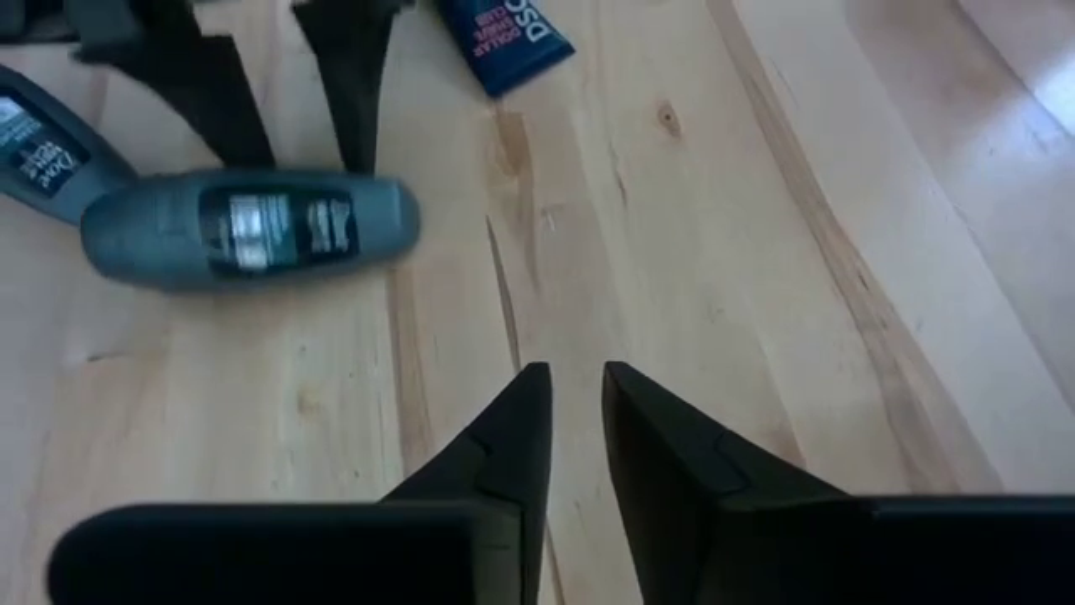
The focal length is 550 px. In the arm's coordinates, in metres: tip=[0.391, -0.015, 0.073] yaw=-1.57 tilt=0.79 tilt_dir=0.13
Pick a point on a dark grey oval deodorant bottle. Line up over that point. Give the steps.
Dark grey oval deodorant bottle: pixel (214, 229)
Where the gripper would land: (598, 454)
Offset right in the image ≈ -0.123 m
Offset up in the image ≈ 0.067 m
Image right, in the arm's axes = (cos(yaw), sin(yaw)) = (cos(-1.57), sin(-1.57)) = (0.001, -1.000)
Image up, in the arm's axes = (-sin(yaw), cos(yaw)) = (1.000, 0.001)
Move = offset right × image right + offset up × image up = -0.123 × (0.001, -1.000) + 0.067 × (1.000, 0.001) = (0.067, 0.123) m
New position = tip + move = (0.391, -0.015) + (0.067, 0.123) = (0.458, 0.108) m
Length of the move = √(0.067² + 0.123²) = 0.140 m
Lined up before the move (within 0.02 m)? 0.140 ≥ 0.02, so no
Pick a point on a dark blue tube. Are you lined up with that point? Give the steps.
Dark blue tube: pixel (513, 44)
Where the gripper would land: (598, 454)
Offset right in the image ≈ -0.030 m
Offset up in the image ≈ 0.176 m
Image right, in the arm's axes = (cos(yaw), sin(yaw)) = (cos(-1.57), sin(-1.57)) = (0.001, -1.000)
Image up, in the arm's axes = (-sin(yaw), cos(yaw)) = (1.000, 0.001)
Move = offset right × image right + offset up × image up = -0.030 × (0.001, -1.000) + 0.176 × (1.000, 0.001) = (0.176, 0.030) m
New position = tip + move = (0.391, -0.015) + (0.176, 0.030) = (0.567, 0.015) m
Length of the move = √(0.176² + 0.030²) = 0.179 m
Lined up (within 0.02 m)? 0.179 ≥ 0.02, so no
